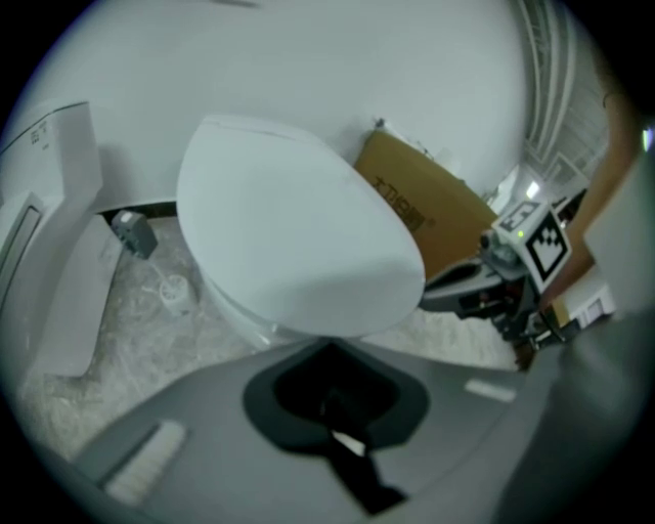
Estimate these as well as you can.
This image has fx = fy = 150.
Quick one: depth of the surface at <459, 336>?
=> Around 94.3 centimetres
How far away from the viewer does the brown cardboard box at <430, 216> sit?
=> Around 51.8 centimetres
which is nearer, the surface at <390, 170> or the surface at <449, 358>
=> The surface at <390, 170>
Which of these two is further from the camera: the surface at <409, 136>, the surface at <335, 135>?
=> The surface at <409, 136>
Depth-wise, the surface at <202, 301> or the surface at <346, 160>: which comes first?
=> The surface at <202, 301>
